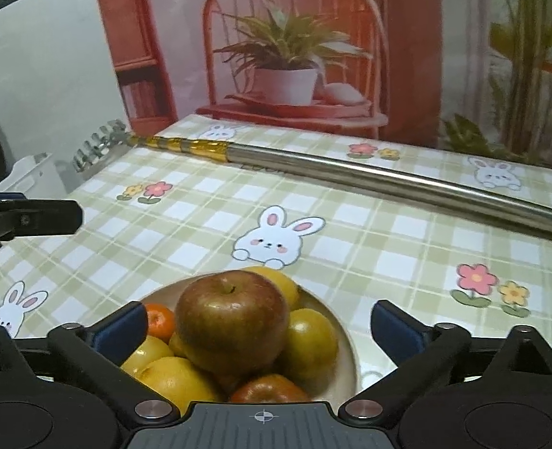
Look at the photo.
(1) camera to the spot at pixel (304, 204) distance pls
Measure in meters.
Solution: 0.42 meters
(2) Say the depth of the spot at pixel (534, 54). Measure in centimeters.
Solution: 48 centimeters
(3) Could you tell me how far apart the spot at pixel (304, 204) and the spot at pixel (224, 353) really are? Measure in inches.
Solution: 10 inches
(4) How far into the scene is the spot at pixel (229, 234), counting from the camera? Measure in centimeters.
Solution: 39 centimeters
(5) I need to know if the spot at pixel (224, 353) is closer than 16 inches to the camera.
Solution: yes
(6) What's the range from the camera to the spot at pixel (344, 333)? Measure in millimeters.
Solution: 237 millimeters
